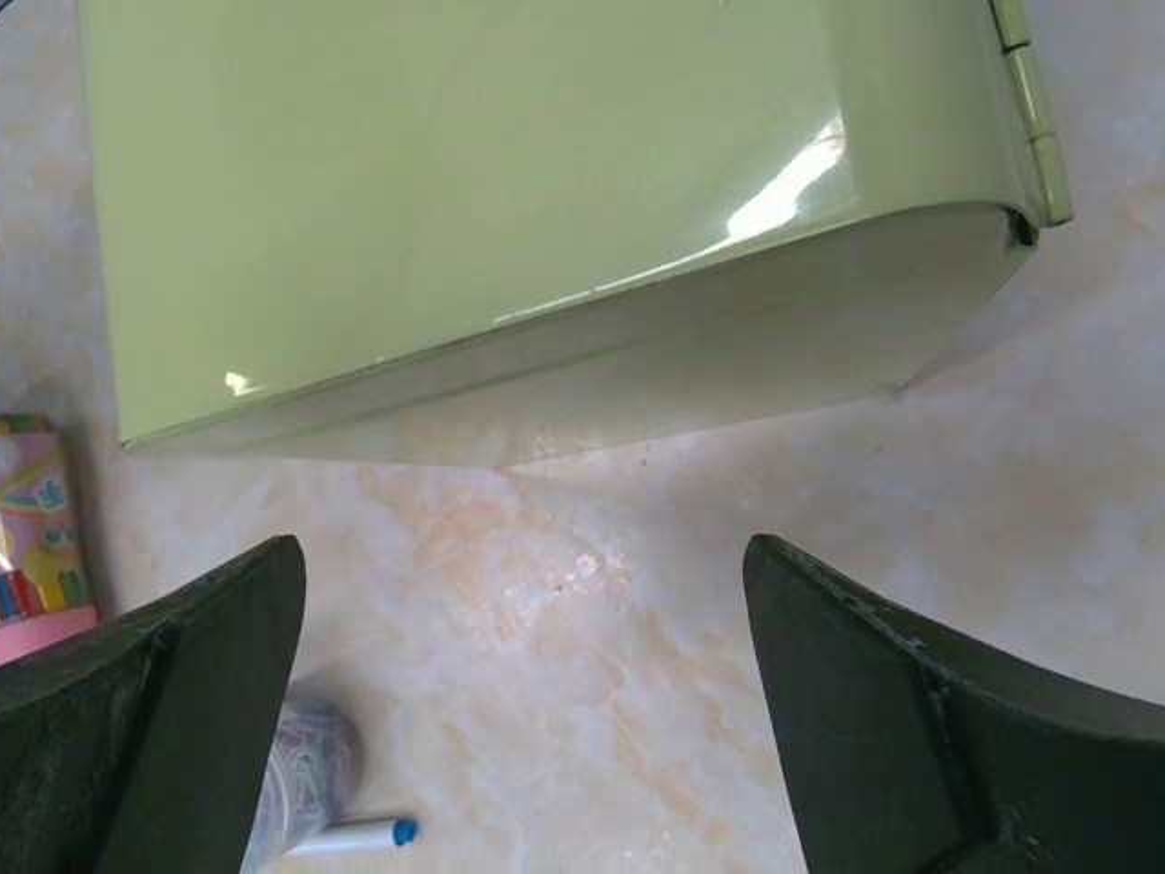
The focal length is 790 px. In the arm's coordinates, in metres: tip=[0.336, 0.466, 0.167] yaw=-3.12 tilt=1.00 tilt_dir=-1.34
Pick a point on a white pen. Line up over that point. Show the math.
White pen: at (359, 838)
Going straight down, the gripper lands at: (650, 536)
Error right in the picture ≈ -0.117 m
Error up in the picture ≈ -0.122 m
Picture right, in the arm's axes = (cos(yaw), sin(yaw)) = (cos(-3.12), sin(-3.12)) = (-1.000, -0.022)
Picture up, in the arm's axes = (-sin(yaw), cos(yaw)) = (0.022, -1.000)
Move = error right × picture right + error up × picture up = -0.117 × (-1.000, -0.022) + (-0.122) × (0.022, -1.000) = (0.114, 0.125) m
New position = tip + move = (0.336, 0.466) + (0.114, 0.125) = (0.450, 0.591) m
Length of the move = √(0.114² + 0.125²) = 0.169 m
Already lined up (within 0.02 m)? 0.169 ≥ 0.02, so no
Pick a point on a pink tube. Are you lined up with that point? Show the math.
Pink tube: at (19, 538)
Going straight down, the gripper lands at: (650, 536)
Error right in the picture ≈ -0.271 m
Error up in the picture ≈ -0.004 m
Picture right, in the arm's axes = (cos(yaw), sin(yaw)) = (cos(-3.12), sin(-3.12)) = (-1.000, -0.022)
Picture up, in the arm's axes = (-sin(yaw), cos(yaw)) = (0.022, -1.000)
Move = error right × picture right + error up × picture up = -0.271 × (-1.000, -0.022) + (-0.004) × (0.022, -1.000) = (0.271, 0.010) m
New position = tip + move = (0.336, 0.466) + (0.271, 0.010) = (0.607, 0.476) m
Length of the move = √(0.271² + 0.010²) = 0.271 m
Lined up (within 0.02 m)? 0.271 ≥ 0.02, so no
